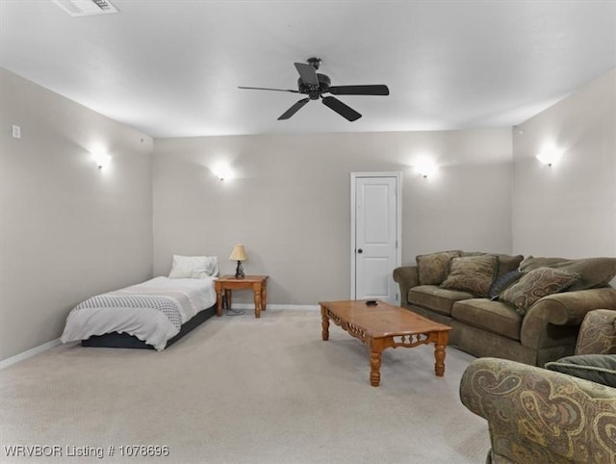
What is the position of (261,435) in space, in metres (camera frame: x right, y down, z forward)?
(-0.28, 1.24, 2.07)

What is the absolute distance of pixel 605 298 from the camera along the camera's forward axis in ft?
8.97

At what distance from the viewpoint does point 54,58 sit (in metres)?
2.97

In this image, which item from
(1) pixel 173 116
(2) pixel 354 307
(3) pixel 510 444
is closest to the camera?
(3) pixel 510 444

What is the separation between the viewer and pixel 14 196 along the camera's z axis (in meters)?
3.25

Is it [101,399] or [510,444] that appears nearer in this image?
[510,444]

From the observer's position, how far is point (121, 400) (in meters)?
2.49

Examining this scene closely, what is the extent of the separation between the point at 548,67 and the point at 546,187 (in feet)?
5.39

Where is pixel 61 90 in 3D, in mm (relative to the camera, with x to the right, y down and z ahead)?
(-2641, -1519, 3648)

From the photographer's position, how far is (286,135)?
538 cm

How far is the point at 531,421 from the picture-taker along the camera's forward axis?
1076 millimetres

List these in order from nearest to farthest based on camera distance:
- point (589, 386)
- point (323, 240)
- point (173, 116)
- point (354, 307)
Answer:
point (589, 386), point (354, 307), point (173, 116), point (323, 240)

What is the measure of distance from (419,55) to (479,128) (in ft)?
8.80

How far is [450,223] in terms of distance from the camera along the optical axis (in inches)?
204

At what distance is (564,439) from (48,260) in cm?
438

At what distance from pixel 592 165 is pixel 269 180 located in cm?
401

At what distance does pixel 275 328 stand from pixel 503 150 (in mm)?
4198

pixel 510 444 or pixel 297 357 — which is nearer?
pixel 510 444

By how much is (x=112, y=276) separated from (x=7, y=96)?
7.69 ft

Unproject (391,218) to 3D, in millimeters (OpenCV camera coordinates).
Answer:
(1285, -215, 5266)

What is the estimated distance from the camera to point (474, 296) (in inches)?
152

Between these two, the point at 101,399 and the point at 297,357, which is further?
the point at 297,357

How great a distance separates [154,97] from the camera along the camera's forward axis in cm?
384
